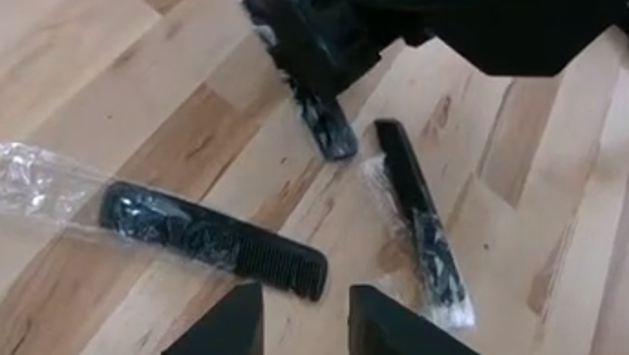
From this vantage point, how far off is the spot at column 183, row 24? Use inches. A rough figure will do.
14
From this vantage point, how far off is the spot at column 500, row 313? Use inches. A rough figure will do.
15
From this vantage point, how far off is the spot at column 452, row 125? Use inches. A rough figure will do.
18
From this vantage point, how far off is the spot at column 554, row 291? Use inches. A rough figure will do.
17
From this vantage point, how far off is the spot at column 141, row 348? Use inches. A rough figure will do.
10
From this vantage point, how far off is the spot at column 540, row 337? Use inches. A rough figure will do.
16
